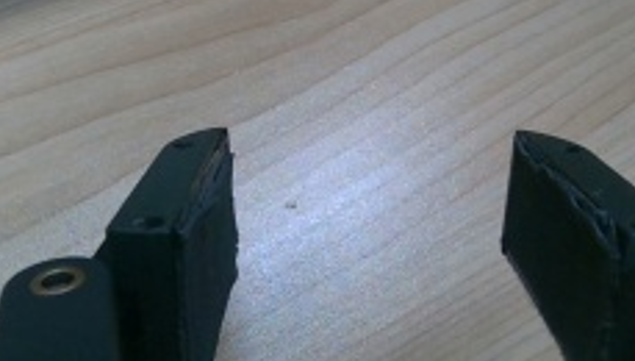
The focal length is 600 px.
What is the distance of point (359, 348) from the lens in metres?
0.130

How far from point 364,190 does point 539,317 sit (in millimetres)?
51

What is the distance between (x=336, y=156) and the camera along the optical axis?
150 mm

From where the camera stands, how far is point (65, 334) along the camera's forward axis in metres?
0.066

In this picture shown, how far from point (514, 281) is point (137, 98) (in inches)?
3.99

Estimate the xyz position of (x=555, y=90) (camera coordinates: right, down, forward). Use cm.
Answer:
(6.8, -2.6, 17.1)

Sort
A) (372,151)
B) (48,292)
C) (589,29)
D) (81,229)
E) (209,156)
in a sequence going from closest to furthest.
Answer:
(48,292) → (209,156) → (81,229) → (372,151) → (589,29)

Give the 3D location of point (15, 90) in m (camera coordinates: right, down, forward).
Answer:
(-0.072, -0.021, 0.145)

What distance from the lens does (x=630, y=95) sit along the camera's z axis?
17.4cm

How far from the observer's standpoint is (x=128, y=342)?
0.264 ft

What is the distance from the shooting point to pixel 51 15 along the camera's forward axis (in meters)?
0.156

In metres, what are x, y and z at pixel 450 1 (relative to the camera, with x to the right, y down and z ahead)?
(0.040, -0.054, 0.180)

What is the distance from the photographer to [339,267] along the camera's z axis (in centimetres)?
13.7

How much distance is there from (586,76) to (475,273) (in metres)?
0.075

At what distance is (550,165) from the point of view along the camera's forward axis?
9.2 centimetres

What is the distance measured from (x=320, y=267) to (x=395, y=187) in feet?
0.094

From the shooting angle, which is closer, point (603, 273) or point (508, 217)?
point (603, 273)

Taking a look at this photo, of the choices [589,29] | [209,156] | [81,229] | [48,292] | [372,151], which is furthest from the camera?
[589,29]

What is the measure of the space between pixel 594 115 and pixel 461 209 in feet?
0.177

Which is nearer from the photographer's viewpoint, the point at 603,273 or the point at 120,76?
the point at 603,273

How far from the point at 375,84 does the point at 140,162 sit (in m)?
0.064

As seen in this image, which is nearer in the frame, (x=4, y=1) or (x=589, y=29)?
(x=4, y=1)

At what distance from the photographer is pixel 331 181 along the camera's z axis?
5.78 inches
